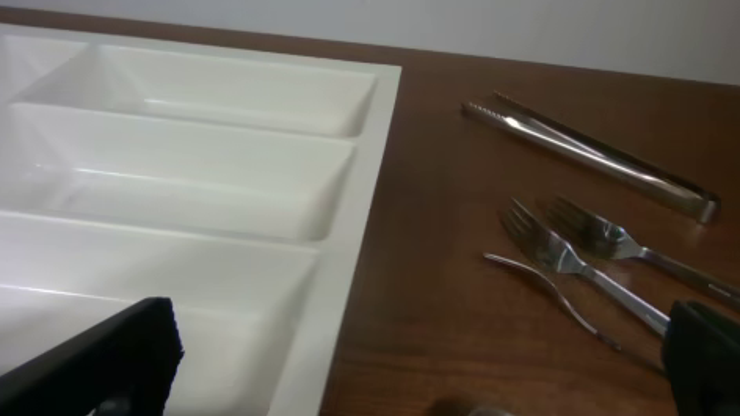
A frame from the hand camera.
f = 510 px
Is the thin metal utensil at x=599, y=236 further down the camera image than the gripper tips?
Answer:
No.
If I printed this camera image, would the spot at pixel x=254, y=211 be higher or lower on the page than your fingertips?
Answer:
Higher.
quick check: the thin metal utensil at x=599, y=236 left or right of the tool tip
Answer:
Right.
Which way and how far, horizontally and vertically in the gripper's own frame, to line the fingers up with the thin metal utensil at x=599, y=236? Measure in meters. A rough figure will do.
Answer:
Right by 0.12 m and down by 0.13 m.
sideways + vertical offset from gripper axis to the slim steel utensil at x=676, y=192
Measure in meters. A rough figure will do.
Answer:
Right by 0.20 m and down by 0.13 m.
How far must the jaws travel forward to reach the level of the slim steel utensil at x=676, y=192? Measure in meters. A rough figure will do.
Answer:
0.27 m.
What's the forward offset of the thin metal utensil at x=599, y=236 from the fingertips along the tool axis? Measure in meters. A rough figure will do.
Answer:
0.22 m.
